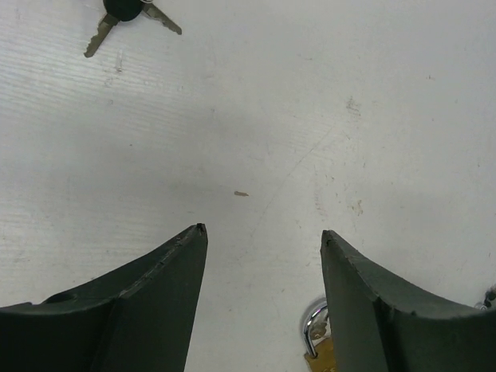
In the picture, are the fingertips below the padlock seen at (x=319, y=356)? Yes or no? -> No.
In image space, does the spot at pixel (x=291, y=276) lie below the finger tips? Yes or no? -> Yes.
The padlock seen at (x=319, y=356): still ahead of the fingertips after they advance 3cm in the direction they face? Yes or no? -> No.
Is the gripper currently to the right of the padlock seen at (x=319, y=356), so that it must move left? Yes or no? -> No.
